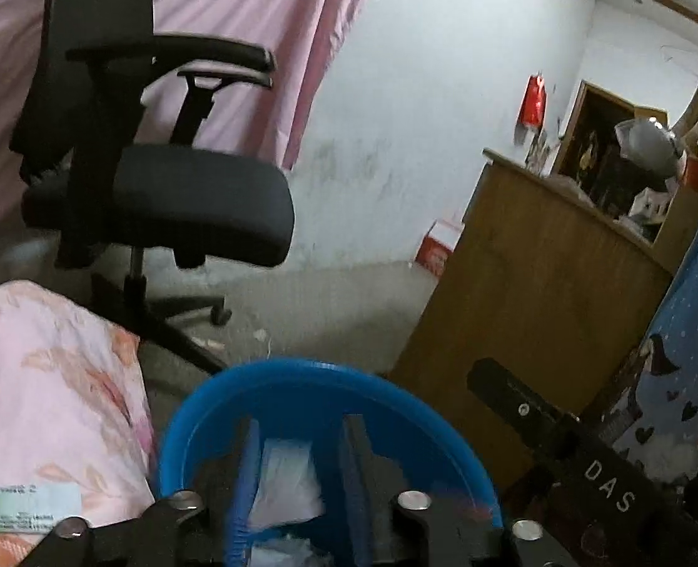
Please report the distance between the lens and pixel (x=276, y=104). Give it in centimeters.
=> Looks like 99.2 cm.
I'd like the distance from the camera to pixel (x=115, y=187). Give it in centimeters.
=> 41.6 cm.
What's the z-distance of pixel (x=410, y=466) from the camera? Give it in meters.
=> Roughly 0.343 m.
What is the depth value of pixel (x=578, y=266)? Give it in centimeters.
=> Looks like 60.5 cm.
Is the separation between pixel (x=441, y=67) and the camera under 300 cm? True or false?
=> True.
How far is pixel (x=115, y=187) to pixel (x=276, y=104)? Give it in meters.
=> My estimate is 0.698 m.
